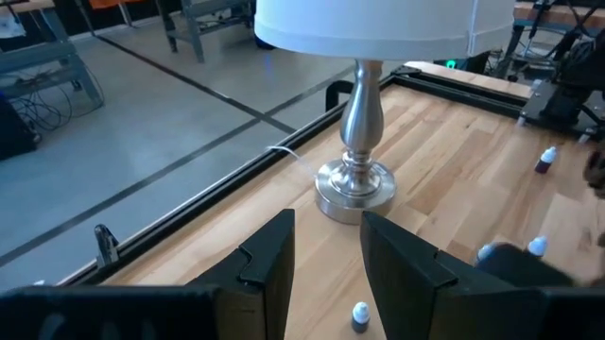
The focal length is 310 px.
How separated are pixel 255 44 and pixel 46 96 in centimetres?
248.1

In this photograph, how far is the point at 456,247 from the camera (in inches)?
16.89

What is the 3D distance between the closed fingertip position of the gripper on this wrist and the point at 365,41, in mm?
173

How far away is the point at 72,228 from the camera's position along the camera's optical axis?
69.58 inches

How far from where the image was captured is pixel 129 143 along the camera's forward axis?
8.094 feet

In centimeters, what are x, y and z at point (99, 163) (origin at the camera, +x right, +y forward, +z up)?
(-152.5, 225.6, 6.4)

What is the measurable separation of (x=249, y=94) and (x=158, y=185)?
1.413 metres

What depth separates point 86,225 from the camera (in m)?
1.784

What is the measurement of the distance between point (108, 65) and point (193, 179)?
284.1cm

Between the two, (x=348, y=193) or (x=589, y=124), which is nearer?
(x=348, y=193)

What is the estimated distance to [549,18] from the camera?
1475mm

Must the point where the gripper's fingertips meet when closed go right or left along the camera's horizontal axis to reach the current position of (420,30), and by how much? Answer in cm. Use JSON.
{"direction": "right", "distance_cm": 7.6}

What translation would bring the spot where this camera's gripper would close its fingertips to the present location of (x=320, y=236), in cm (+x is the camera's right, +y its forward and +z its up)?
(1.4, 34.6, -7.6)

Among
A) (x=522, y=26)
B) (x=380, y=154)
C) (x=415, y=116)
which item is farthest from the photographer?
(x=522, y=26)

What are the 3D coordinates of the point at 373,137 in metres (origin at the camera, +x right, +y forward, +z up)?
(0.095, 0.419, 0.048)

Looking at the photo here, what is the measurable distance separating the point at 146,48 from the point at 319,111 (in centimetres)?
305.1

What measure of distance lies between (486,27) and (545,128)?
55.9 cm

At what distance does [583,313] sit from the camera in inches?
1.41

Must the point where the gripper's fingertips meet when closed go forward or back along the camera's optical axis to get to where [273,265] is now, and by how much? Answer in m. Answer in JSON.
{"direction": "back", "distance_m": 0.044}

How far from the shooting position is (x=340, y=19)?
0.768 feet

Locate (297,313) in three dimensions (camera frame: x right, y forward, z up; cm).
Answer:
(-0.9, 36.9, -17.1)

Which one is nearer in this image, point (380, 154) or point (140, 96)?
point (380, 154)

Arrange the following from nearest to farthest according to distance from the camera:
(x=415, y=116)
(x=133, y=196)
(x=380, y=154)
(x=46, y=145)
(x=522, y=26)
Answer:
1. (x=380, y=154)
2. (x=415, y=116)
3. (x=522, y=26)
4. (x=133, y=196)
5. (x=46, y=145)

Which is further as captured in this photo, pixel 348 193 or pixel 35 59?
pixel 35 59

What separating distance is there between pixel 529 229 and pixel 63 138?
318.7 cm

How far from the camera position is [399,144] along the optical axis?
2.050 feet

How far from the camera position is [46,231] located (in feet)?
5.753
